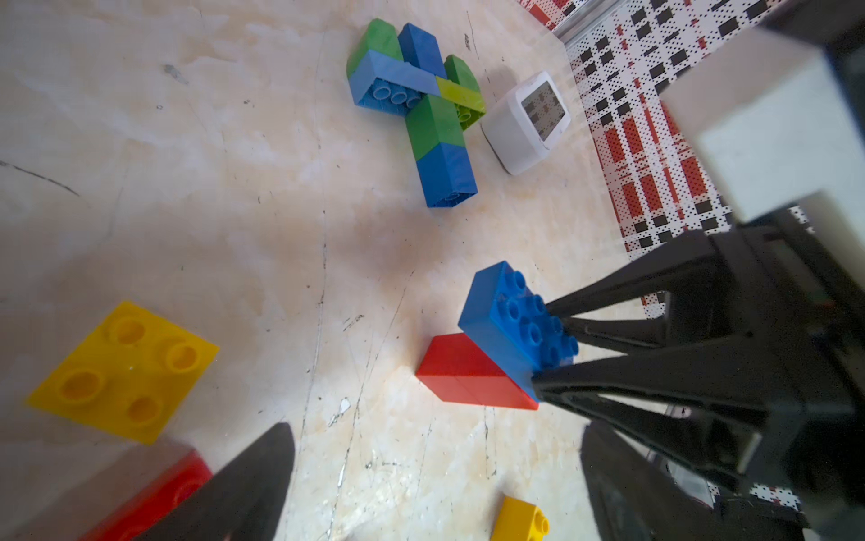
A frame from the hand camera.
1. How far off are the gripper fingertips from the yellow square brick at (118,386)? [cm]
Approx. 9.8 cm
